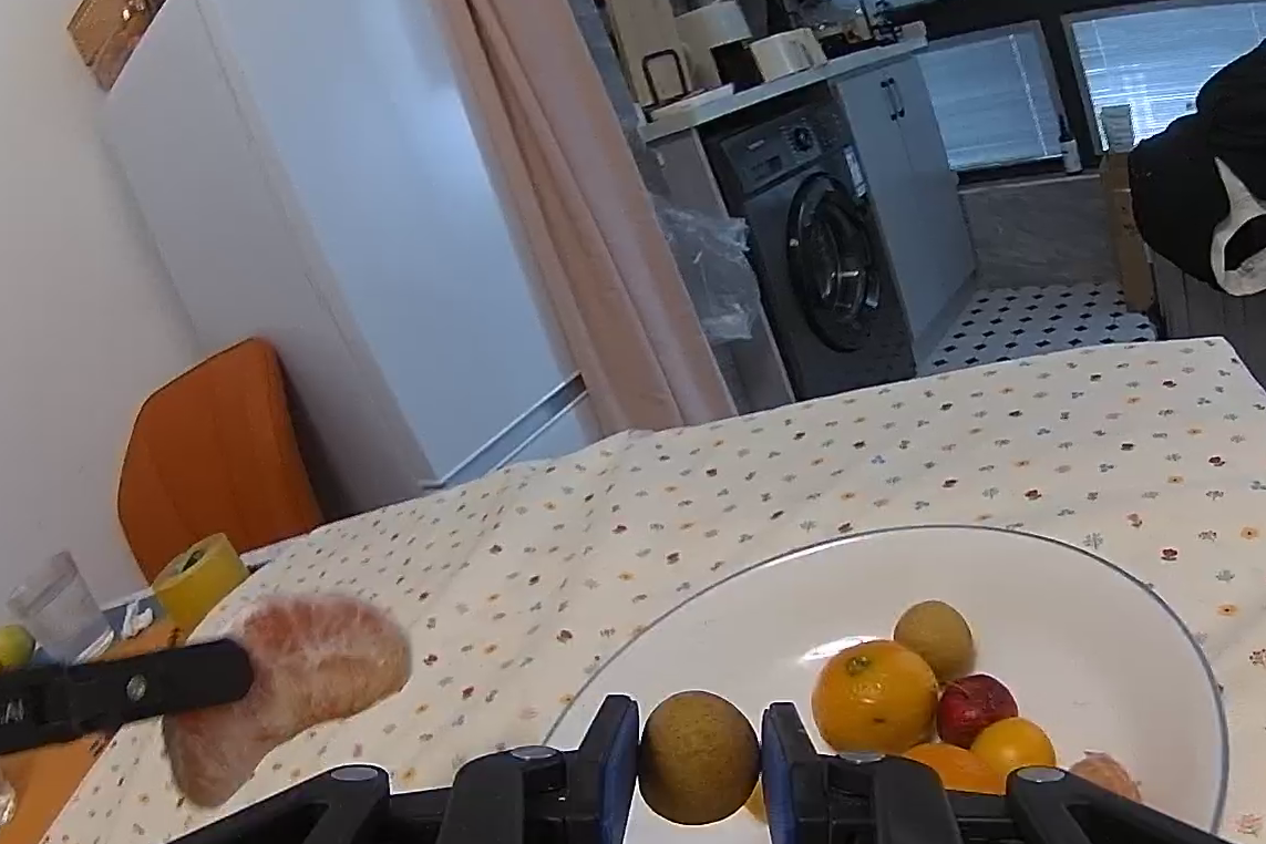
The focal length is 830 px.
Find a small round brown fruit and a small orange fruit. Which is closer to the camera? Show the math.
Small round brown fruit: at (696, 755), depth ≈ 11.8 cm
Small orange fruit: at (875, 696), depth ≈ 23.8 cm
Comparison: 11.8 < 23.8
Closer to the camera: small round brown fruit
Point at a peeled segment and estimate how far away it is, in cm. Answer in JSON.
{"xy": [327, 656], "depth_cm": 19.6}
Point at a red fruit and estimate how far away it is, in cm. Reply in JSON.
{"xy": [979, 700], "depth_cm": 23.3}
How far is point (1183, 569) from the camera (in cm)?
27.5
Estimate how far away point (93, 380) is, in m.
1.12
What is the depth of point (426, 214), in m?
1.06
